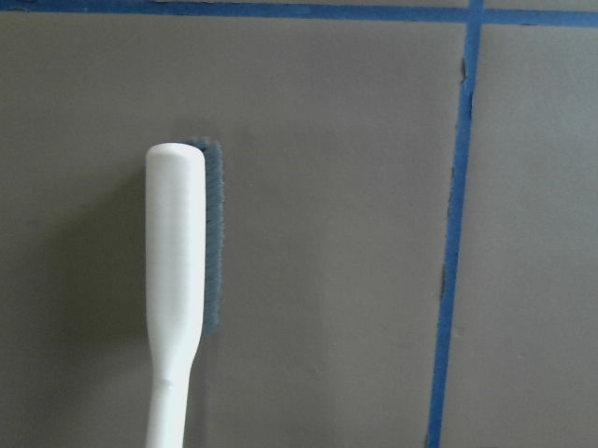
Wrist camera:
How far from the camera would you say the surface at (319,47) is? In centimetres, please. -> 31.2 centimetres.
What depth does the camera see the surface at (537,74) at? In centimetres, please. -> About 29.8 centimetres from the camera.
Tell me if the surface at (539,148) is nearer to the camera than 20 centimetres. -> No
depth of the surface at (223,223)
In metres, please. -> It's roughly 0.335 metres from the lens.
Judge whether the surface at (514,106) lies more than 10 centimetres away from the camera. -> Yes
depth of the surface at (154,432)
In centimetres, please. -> I'd estimate 28.1 centimetres.
